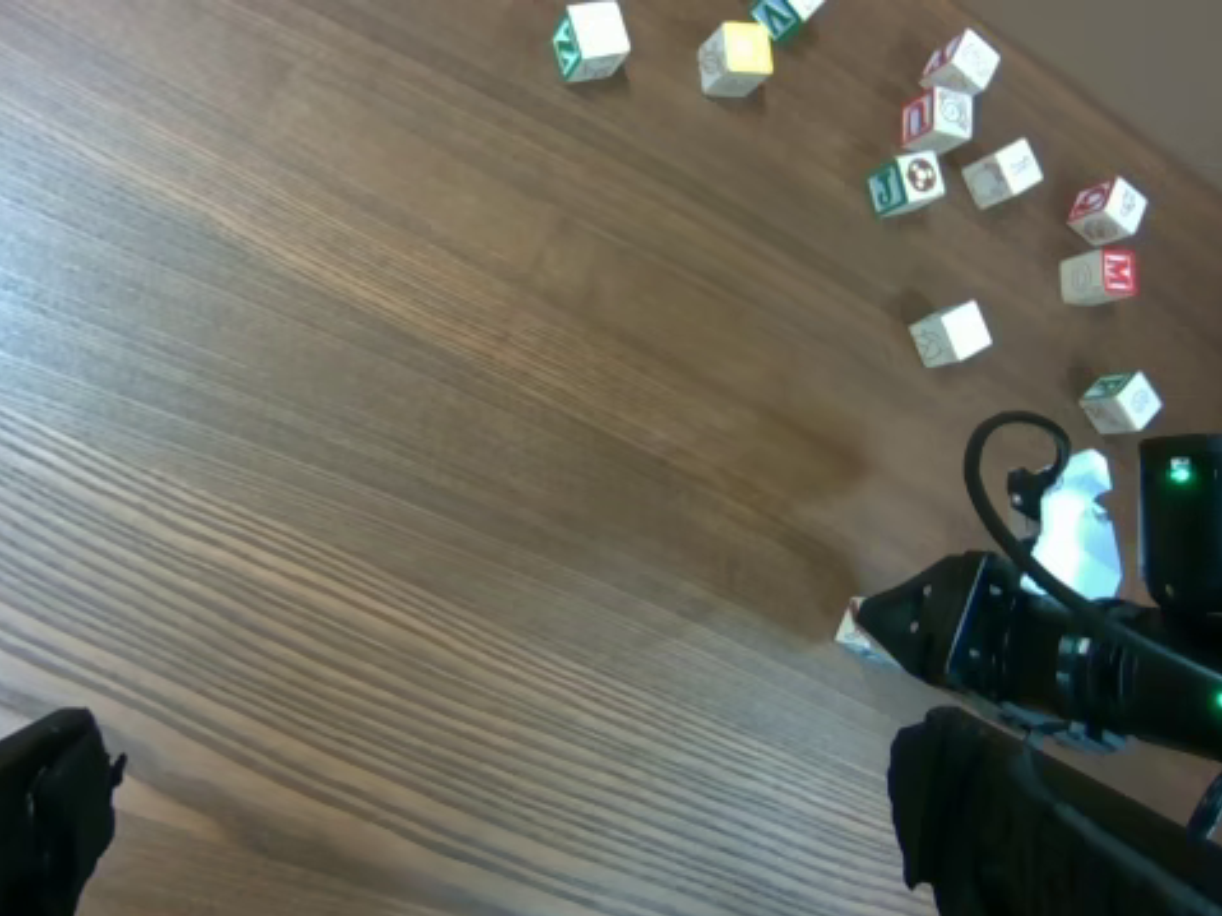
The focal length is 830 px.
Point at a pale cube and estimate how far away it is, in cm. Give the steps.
Position in the image: (1111, 205)
Edge pixels: (1085, 190), (1128, 233)
Size in the image = sqrt((1128 - 1085)**2 + (233 - 190)**2) = 61 px
Physical size ~ 4.1 cm
Depth = focal length * physical size / size in the image = 830 * 4.1 / 61 = 55.8 cm
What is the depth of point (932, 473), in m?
0.531
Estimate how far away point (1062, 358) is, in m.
0.571
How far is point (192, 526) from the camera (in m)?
0.403
